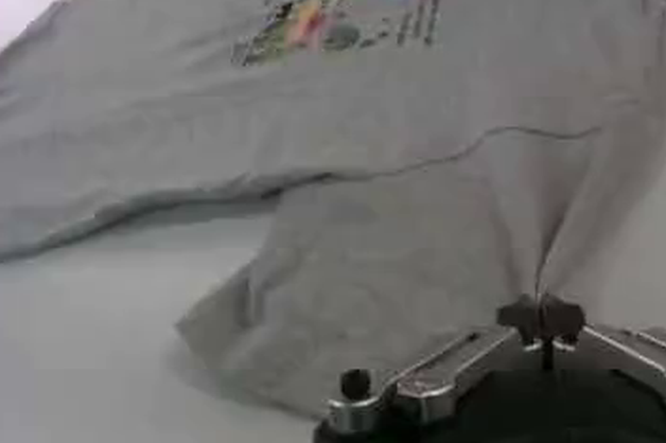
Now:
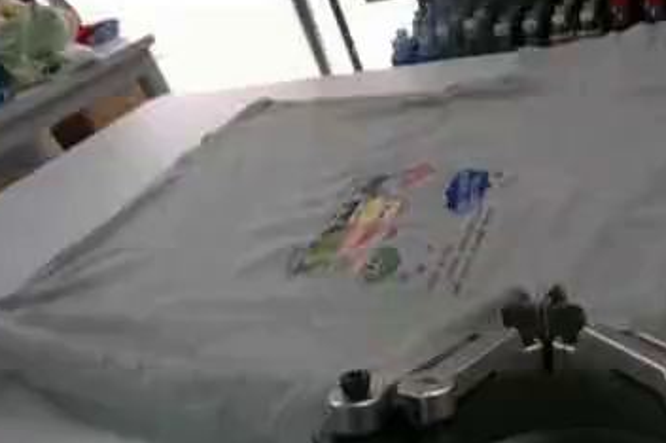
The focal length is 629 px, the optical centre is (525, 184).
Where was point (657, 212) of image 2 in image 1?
[525, 56]
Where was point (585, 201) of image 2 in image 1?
[446, 53]
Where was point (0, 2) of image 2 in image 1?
out of view
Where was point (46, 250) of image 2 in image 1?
out of view
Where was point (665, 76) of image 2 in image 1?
out of view
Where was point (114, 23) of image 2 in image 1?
out of view
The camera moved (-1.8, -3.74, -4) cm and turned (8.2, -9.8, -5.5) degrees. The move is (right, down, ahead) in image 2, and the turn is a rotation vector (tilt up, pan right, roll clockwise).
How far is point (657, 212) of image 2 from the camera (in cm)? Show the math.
Match in image 1: (525, 56)
Lens distortion: small
Corrected for the turn = (525, 56) rotated by (-8.2, 9.8, 5.5) degrees = (641, 152)
Parallax in y = 152 - 212 = -60 px
Pixels from centre = 152 - 184 = -32 px
Depth = (focal length × move down - pixels from centre × move ahead) / parallax = (629 × (-3.74) - (-32) × (-4)) / (-60) = (-2352.46 - 128) / (-60) = -2480.46 / (-60) = 41.3 cm
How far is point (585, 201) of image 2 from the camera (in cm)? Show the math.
Match in image 1: (446, 53)
Lens distortion: small
Corrected for the turn = (446, 53) rotated by (-8.2, 9.8, 5.5) degrees = (563, 144)
Parallax in y = 144 - 201 = -57 px
Pixels from centre = 144 - 184 = -40 px
Depth = (focal length × move down - pixels from centre × move ahead) / parallax = (629 × (-3.74) - (-40) × (-4)) / (-57) = (-2352.46 - 160) / (-57) = -2512.46 / (-57) = 44.1 cm
